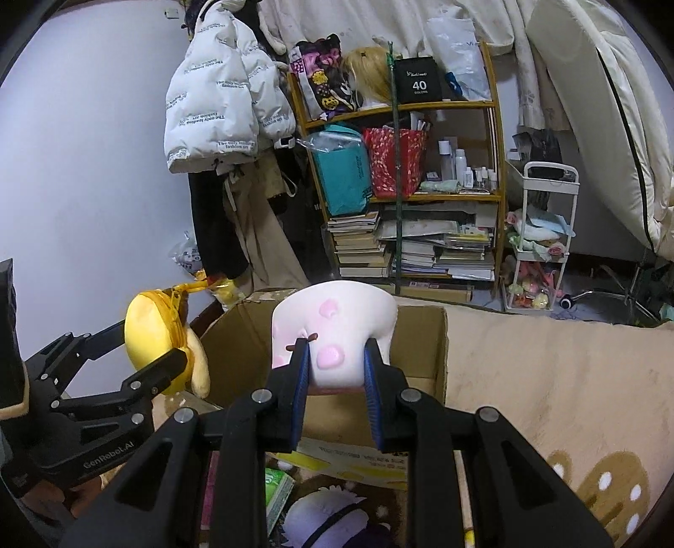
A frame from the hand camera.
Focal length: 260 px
- Compute the depth of pixel 408,117 in camera coordinates. Answer in cm. Round it. Tell me briefly.
- Approximately 71cm.
- Quick one: depth of pixel 339,171? Answer in cm. Round it. Tell me briefly.
- Roughly 83cm.
- Could you work out the distance between pixel 505,291 and pixel 392,419? Answer in cm. Round it. Tell me briefly.
- Estimated: 102cm.
